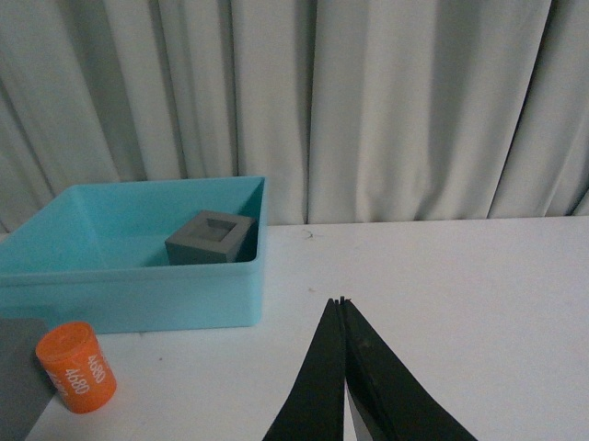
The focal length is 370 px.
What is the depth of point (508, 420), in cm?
33.7
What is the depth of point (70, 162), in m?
0.571
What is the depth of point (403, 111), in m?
0.532
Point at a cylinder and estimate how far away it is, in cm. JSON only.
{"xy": [77, 366], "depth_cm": 32.0}
